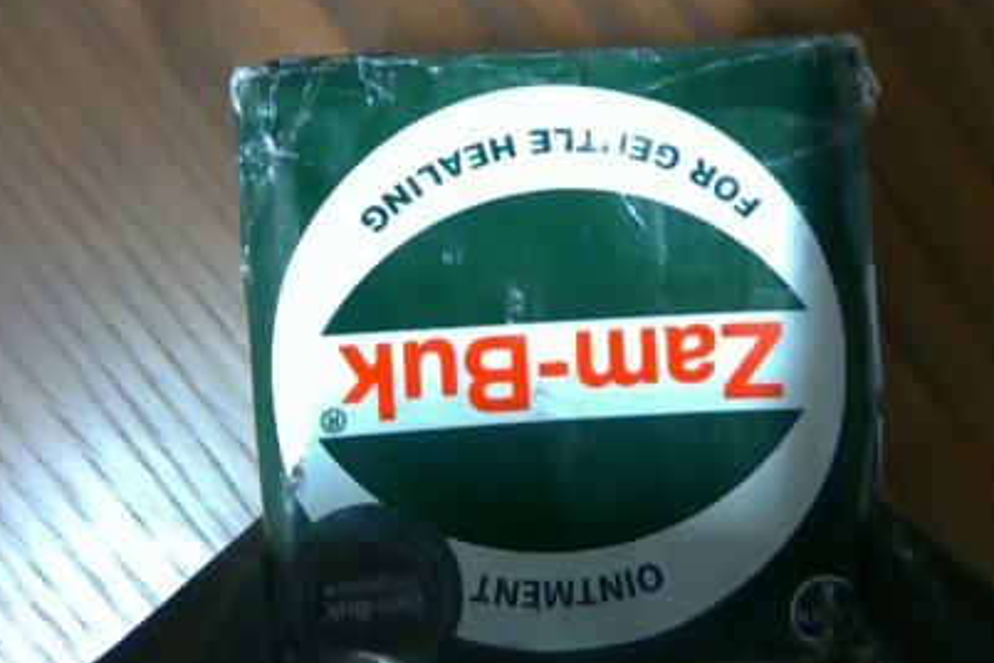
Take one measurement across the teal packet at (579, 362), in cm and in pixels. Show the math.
Actual size ≈ 5.7 cm
Endpoints: (254, 376), (879, 351)
Size in the image = √((879 - 254)² + (376 - 351)²) = 625 px
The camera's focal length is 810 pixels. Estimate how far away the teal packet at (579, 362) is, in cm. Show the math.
Distance from the camera = focal length × actual size / size in the image = 810 × 5.7 / 625 = 7.4 cm
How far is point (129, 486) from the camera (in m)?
0.099
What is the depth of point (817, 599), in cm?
7.3
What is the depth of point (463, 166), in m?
0.072
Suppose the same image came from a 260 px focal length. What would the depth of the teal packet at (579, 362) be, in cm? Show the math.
Distance from the camera = focal length × actual size / size in the image = 260 × 5.7 / 625 = 2.4 cm
